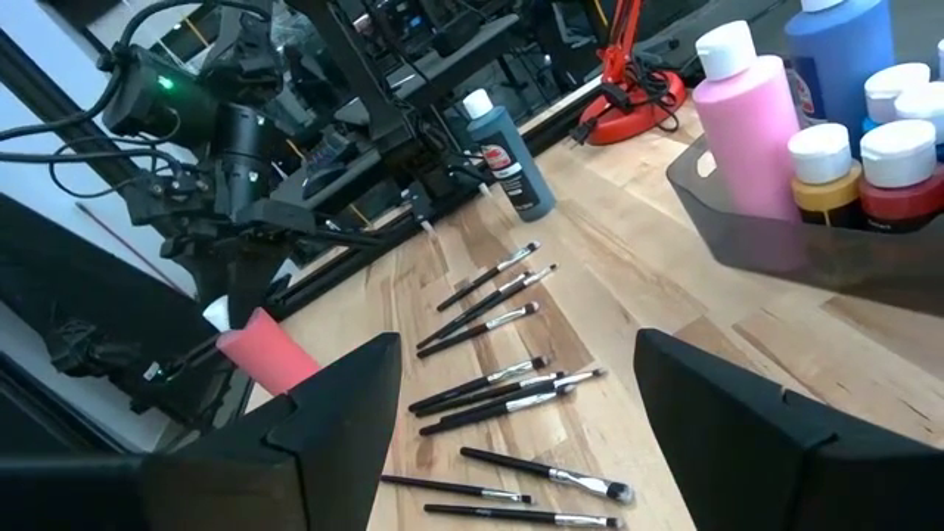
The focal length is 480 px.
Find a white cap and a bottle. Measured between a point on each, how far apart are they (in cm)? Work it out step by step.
White cap: at (900, 154), depth ≈ 22.6 cm
Bottle: at (493, 130), depth ≈ 53.6 cm
Difference across the image ≈ 21.2 cm
Depth difference = 53.6 - 22.6 = 31.0 cm
Straight-line distance = √(difference across the image² + depth difference²) = √(21.2² + 31.0²) = 37.6 cm
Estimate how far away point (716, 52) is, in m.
0.27
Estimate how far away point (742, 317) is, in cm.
32.2
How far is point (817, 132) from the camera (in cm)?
26.0
